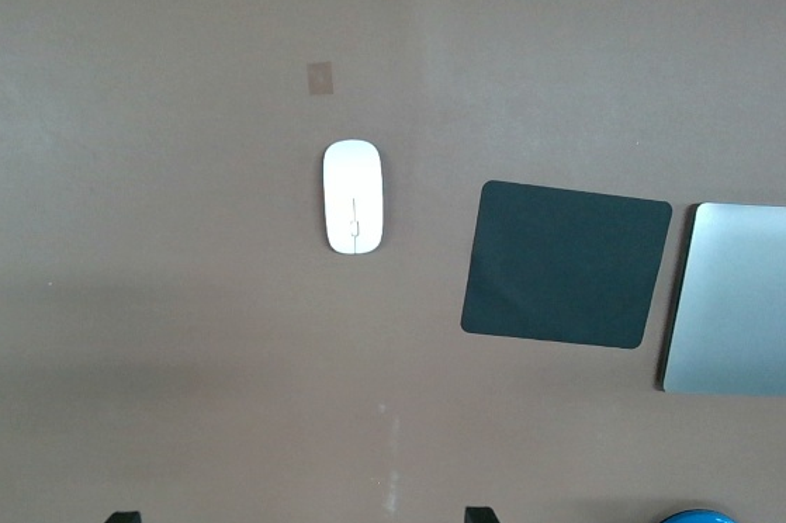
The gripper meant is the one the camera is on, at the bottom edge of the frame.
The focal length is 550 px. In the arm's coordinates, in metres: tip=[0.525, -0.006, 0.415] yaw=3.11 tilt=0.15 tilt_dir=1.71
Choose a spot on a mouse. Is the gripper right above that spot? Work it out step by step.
Mouse: at (353, 170)
Spot straight below the gripper: (319, 278)
Offset right in the image ≈ 0.037 m
Offset up in the image ≈ 0.109 m
Image right, in the arm's axes = (cos(yaw), sin(yaw)) = (cos(3.11), sin(3.11)) = (-1.000, 0.032)
Image up, in the arm's axes = (-sin(yaw), cos(yaw)) = (-0.032, -1.000)
Move = offset right × image right + offset up × image up = 0.037 × (-1.000, 0.032) + 0.109 × (-0.032, -1.000) = (-0.040, -0.108) m
Goal = tip + move = (0.525, -0.006) + (-0.040, -0.108) = (0.485, -0.114) m
Distance to move = √((-0.040)² + (-0.108)²) = 0.115 m
Lined up (within 0.02 m)? 0.115 ≥ 0.02, so no
